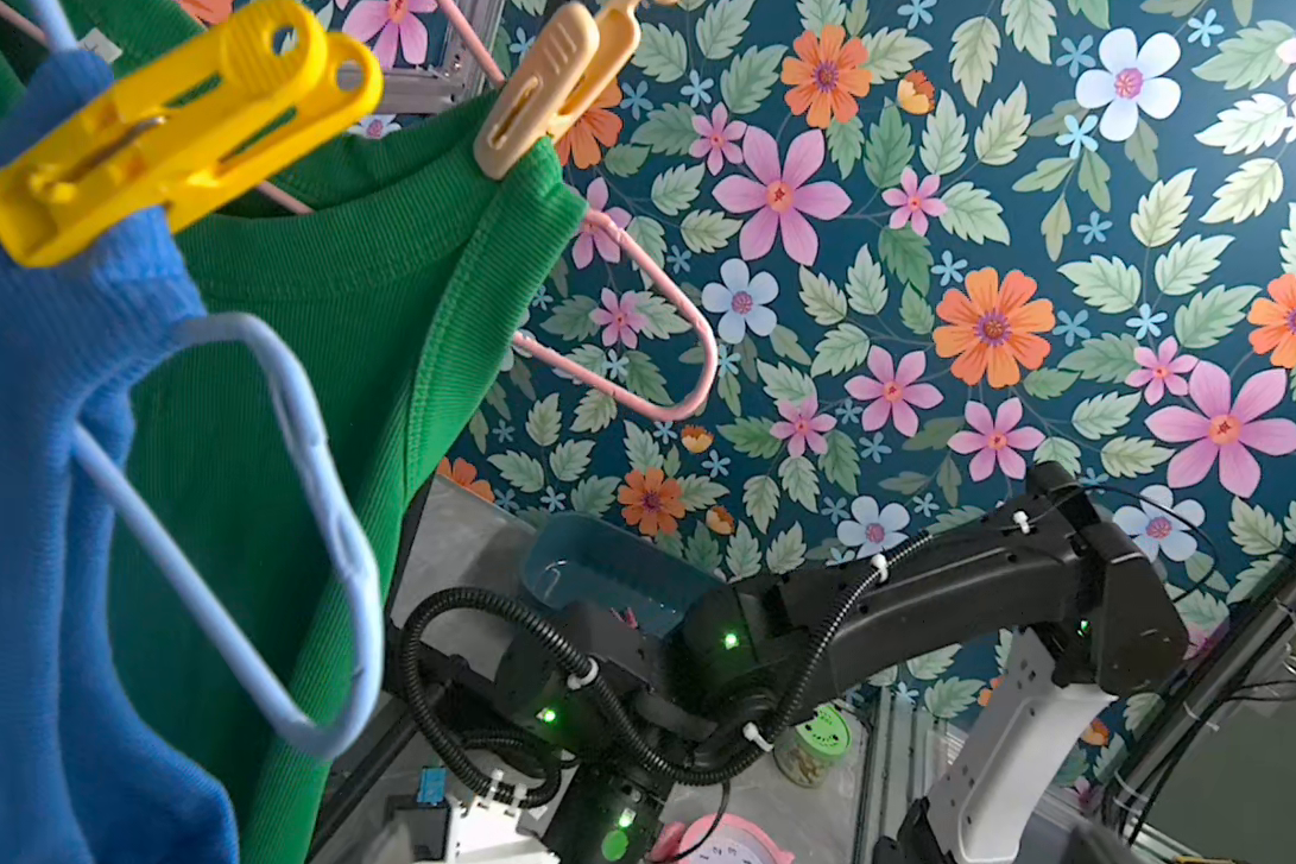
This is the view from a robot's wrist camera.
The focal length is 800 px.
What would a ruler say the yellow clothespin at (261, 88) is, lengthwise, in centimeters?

Approximately 5.9 cm.

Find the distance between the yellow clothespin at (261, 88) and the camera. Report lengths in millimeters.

Approximately 112 mm.

